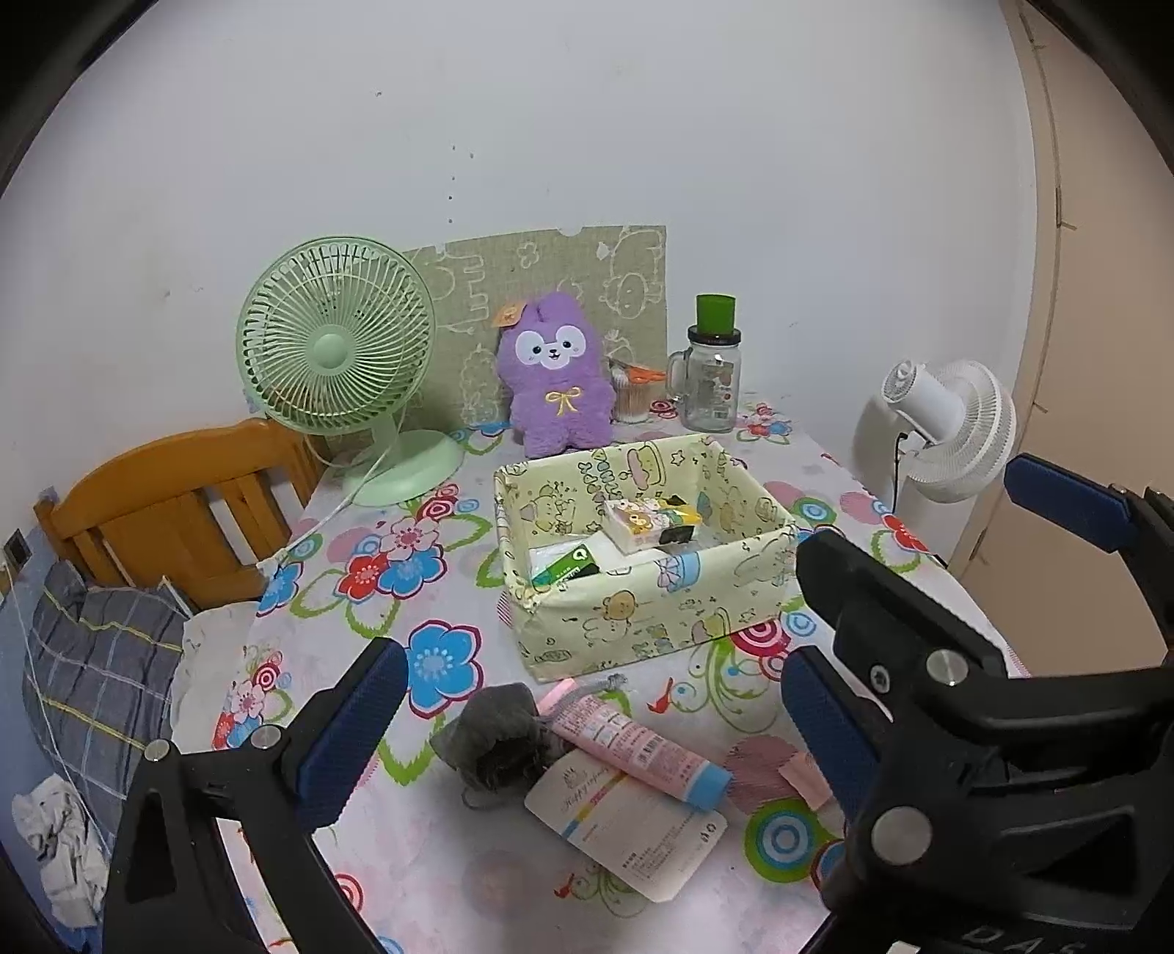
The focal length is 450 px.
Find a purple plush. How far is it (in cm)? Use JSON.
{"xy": [556, 375], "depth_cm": 54.8}
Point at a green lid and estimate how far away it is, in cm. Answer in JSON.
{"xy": [717, 315], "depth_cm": 52.4}
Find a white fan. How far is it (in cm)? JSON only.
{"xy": [947, 426], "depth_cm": 61.9}
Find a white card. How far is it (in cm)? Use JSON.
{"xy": [624, 823], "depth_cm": 21.5}
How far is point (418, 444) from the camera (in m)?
0.599
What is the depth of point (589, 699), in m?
0.288
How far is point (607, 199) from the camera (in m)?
0.523
